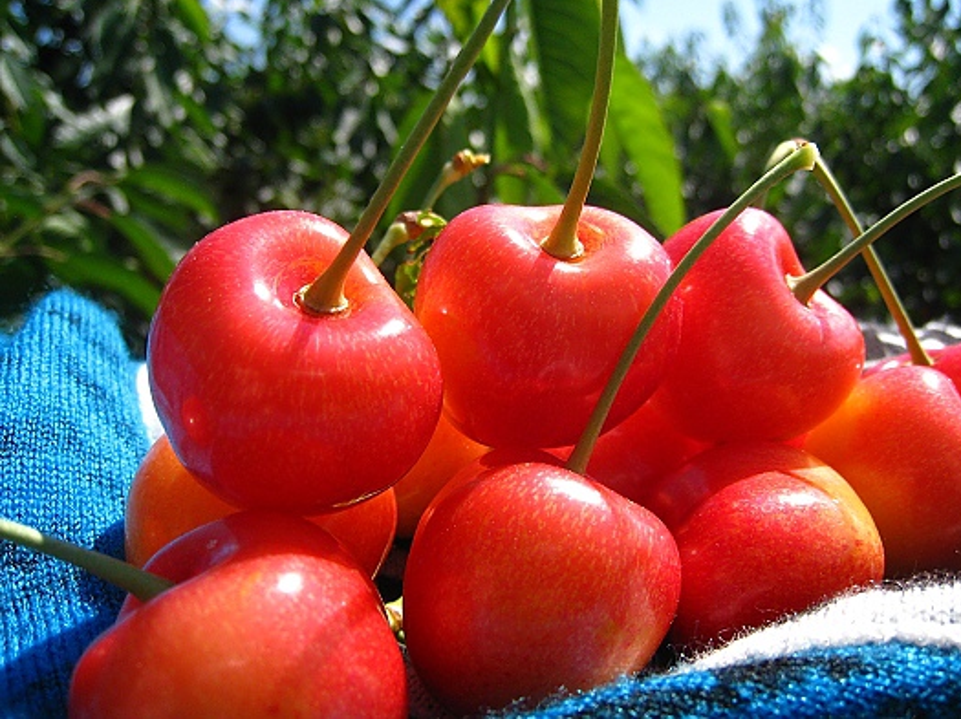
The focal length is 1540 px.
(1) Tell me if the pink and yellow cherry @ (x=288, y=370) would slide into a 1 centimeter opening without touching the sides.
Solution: no
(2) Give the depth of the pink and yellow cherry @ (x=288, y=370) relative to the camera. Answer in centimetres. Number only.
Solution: 12.0
